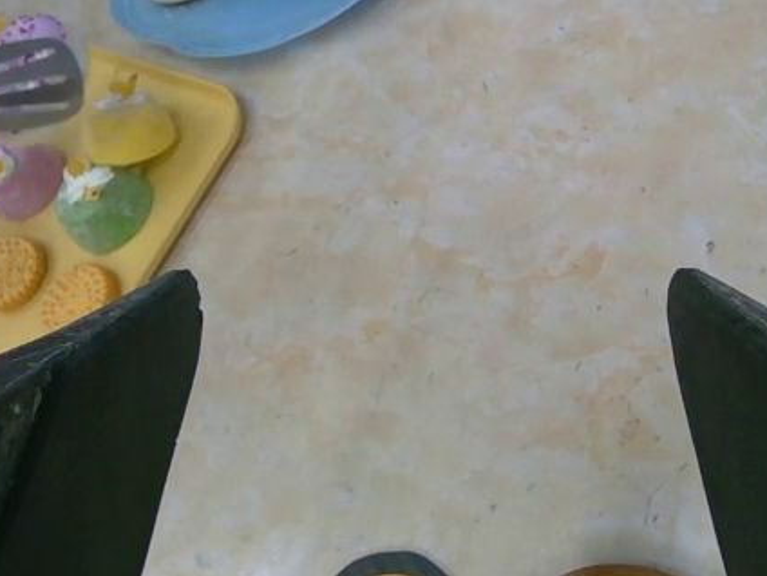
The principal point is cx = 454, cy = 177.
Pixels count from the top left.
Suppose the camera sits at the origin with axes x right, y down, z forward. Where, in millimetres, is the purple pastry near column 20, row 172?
(-274, -3, 491)
